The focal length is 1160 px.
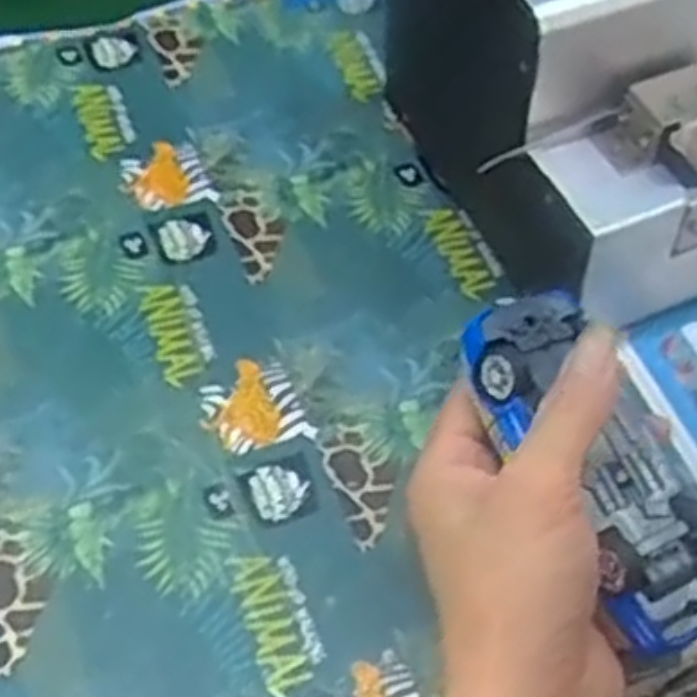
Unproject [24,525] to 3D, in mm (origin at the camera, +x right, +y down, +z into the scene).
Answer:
(-128, 70, 471)

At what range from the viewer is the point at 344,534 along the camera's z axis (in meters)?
0.465

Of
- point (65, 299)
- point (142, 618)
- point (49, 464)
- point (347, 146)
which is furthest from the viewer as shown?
point (347, 146)

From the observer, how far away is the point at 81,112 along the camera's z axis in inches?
24.36

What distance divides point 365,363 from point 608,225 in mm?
124

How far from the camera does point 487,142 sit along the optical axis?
0.521 m

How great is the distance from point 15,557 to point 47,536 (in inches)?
0.56

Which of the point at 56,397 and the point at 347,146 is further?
the point at 347,146

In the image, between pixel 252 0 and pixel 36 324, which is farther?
pixel 252 0

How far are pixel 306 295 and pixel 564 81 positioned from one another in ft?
0.500

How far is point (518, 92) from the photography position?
477 mm

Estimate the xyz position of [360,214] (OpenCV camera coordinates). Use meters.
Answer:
(0.006, -0.066, 0.572)

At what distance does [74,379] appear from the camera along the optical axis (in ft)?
1.683

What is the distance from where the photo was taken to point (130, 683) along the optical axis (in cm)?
42.9

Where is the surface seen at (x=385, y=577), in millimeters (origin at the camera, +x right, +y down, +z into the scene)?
(14, 88, 455)

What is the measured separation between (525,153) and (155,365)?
18.6 cm

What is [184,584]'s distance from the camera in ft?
1.490

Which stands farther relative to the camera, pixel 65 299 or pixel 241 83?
pixel 241 83

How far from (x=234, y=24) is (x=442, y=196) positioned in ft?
0.611

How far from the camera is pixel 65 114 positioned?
0.617 meters

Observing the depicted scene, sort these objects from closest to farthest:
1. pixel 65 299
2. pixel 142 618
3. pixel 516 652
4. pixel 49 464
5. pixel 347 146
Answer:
pixel 516 652
pixel 142 618
pixel 49 464
pixel 65 299
pixel 347 146

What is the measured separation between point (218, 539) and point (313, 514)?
3.9 cm

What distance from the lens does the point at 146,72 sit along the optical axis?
64.0 cm
